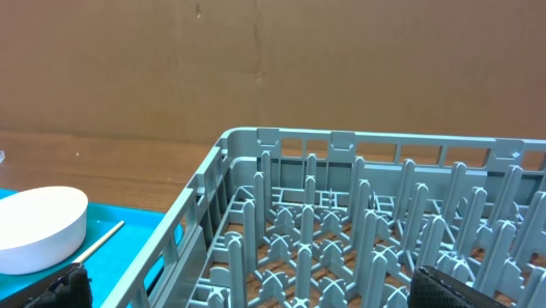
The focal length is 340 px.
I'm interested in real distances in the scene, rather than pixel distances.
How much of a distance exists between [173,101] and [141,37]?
0.416 ft

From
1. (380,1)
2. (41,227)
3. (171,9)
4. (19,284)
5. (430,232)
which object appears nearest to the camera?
(430,232)

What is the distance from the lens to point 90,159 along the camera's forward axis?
0.598 metres

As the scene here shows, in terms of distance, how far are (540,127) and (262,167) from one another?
44.3 cm

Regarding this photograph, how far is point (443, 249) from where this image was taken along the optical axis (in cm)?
37.2

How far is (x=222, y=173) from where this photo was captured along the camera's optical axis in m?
0.401

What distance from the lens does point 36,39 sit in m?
0.642

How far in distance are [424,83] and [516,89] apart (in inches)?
5.11

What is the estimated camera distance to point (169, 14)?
1.890 feet

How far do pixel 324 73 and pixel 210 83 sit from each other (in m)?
0.205

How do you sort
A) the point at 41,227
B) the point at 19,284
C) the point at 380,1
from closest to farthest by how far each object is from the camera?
the point at 19,284 → the point at 41,227 → the point at 380,1

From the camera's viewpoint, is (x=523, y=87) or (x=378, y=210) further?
(x=523, y=87)

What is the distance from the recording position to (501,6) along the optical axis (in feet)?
1.617

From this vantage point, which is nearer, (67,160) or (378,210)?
(378,210)

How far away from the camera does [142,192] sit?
49.1 cm

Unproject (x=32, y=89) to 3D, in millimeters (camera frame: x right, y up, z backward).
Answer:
(-523, 140, -693)

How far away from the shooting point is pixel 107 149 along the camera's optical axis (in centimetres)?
63.2

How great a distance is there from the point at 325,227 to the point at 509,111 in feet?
1.228

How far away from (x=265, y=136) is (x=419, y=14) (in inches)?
11.74

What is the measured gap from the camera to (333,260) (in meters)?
0.344

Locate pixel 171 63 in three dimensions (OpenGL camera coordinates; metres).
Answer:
(-0.188, 0.167, -0.611)

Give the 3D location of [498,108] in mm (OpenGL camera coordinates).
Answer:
(350, 71, -547)
